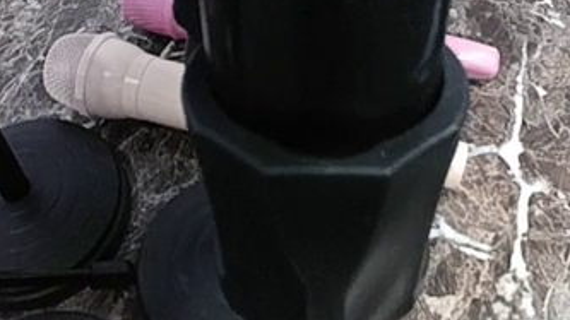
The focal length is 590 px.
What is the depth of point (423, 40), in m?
0.068
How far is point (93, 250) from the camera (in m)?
0.257
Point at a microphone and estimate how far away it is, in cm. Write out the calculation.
Position in the image: (98, 76)
Opposite edges: (112, 118), (122, 42)
Apparent size = sqrt((122 - 112)**2 + (118 - 42)**2) = 77 px
Real size ~ 4.2 cm
Depth = focal length * real size / apparent size = 590 * 4.2 / 77 = 32.2 cm
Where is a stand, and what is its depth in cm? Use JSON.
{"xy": [38, 195], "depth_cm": 26.9}
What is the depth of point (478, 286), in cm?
26.3
